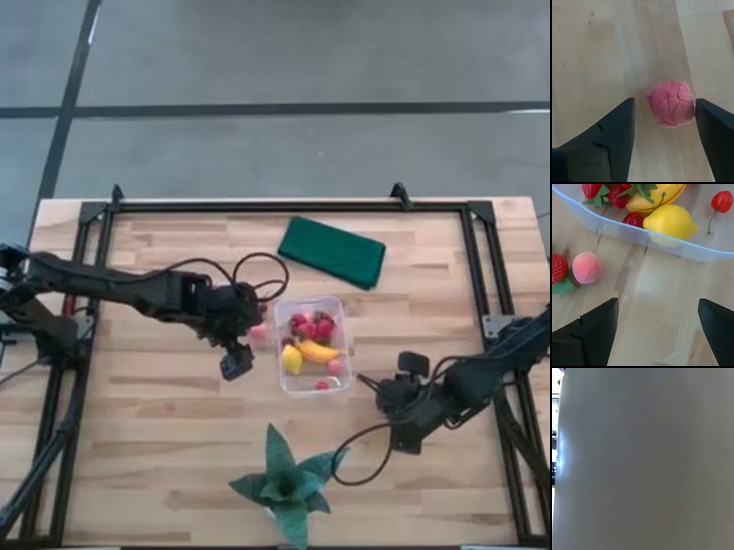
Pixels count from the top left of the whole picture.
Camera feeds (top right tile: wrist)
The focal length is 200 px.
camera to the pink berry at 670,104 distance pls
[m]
0.113 meters

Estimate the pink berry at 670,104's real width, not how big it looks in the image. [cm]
2.7 centimeters

